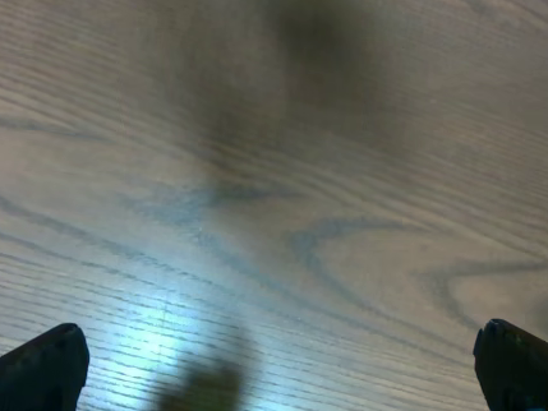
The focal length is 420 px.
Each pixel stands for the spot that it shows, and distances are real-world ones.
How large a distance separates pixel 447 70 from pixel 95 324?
32.2cm

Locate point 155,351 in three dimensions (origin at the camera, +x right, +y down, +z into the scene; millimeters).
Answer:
(-82, 101, 291)

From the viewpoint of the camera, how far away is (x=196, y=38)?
0.30 meters

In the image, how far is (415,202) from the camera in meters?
0.32

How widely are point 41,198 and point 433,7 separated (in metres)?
0.33

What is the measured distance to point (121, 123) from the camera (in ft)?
0.96

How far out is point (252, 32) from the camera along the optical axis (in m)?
0.30

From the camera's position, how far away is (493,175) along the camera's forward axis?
322 mm

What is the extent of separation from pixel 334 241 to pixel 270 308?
0.07 meters

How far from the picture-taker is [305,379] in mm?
302

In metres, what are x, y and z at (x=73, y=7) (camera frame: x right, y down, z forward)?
(-0.141, -0.140, 0.291)

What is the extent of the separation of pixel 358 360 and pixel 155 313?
0.15 m

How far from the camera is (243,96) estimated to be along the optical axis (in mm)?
302

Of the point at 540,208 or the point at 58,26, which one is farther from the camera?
the point at 540,208

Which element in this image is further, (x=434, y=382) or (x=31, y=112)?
(x=434, y=382)

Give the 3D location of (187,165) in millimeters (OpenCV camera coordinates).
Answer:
(-61, -29, 296)

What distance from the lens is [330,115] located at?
1.014ft

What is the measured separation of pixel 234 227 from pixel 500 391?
0.23 metres

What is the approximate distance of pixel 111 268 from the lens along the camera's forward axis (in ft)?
0.95

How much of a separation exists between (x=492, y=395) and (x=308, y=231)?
0.22 meters
